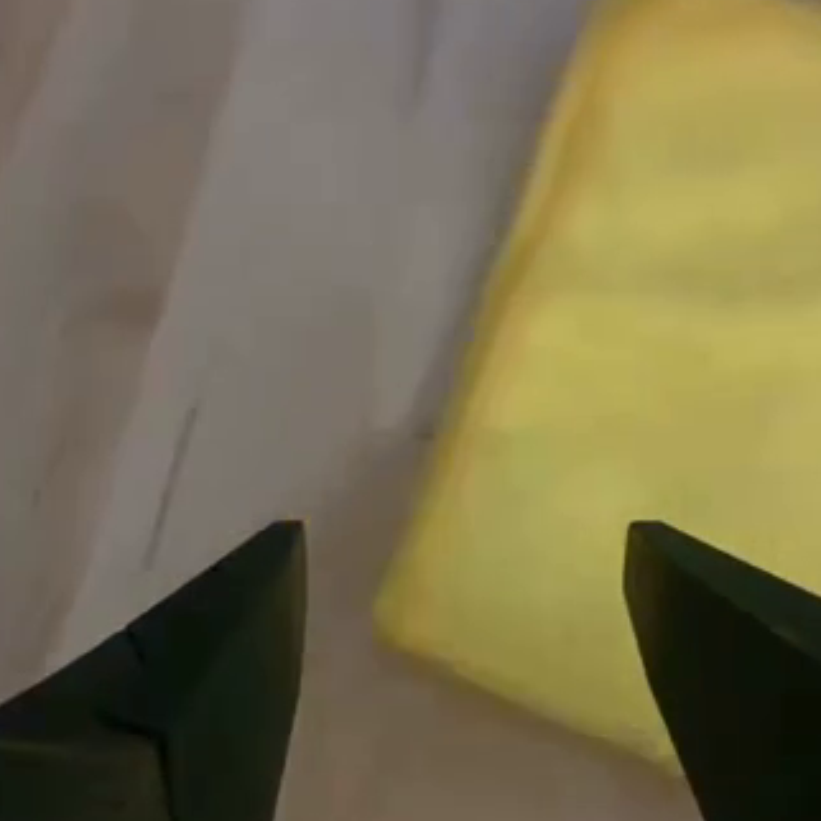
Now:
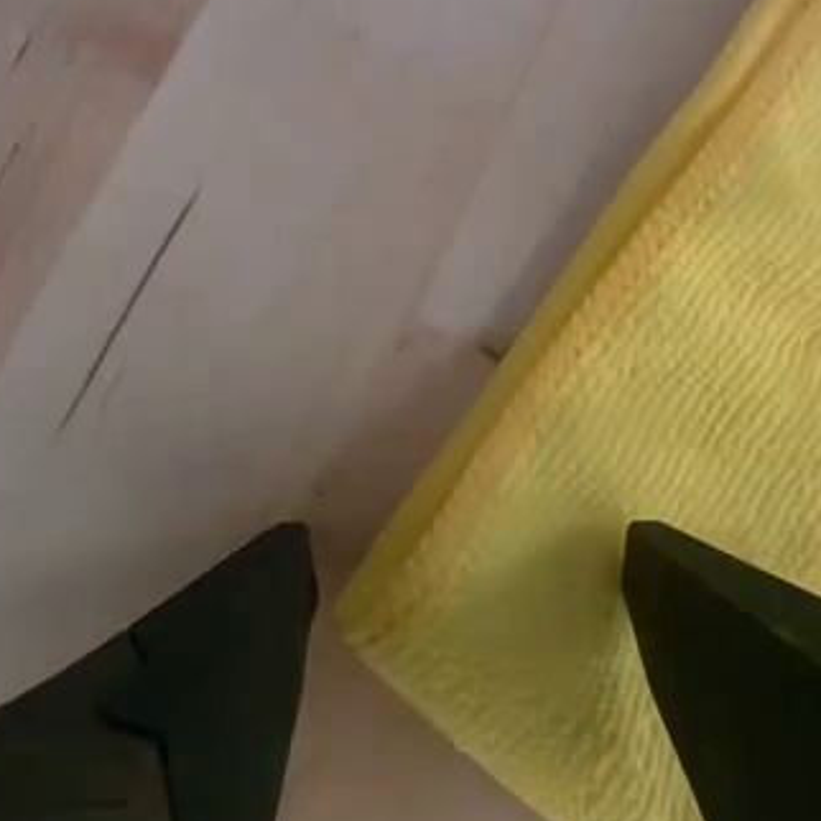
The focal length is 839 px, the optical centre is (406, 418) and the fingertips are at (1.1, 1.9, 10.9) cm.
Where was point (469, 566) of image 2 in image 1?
[458, 569]
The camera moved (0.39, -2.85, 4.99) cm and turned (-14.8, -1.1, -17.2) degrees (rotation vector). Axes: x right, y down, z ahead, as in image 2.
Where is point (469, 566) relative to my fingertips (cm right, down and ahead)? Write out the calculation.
In image 1: (458, 569)
Lens distortion: small
Without the rotation = (458, 569) rotated by (14.8, 1.1, 17.2) degrees = (459, 365)
Shift in y = 365 - 566 = -201 px
Pixels from centre = 365 - 418 = -53 px
Depth = (focal length * move down - pixels from centre * move ahead) / shift = (839 * (-2.85) - (-53) * 4.99) / (-201) = (-2391.15 - (-264.47)) / (-201) = -2126.68 / (-201) = 10.6 cm
Right of the camera = (x - centre x) * depth / focal length = (469 - 406) * 10.6 / 839 = 0.8 cm
Down from the camera = (y - centre y) * depth / focal length = (566 - 418) * 10.6 / 839 = 1.9 cm
From the fingertips = (right, down, depth) - fingertips = (0.8, 1.9, 10.6) - (1.1, 1.9, 10.9) = (-0.3, 0.0, -0.3) cm
Would closing now pinch that exact spot? yes
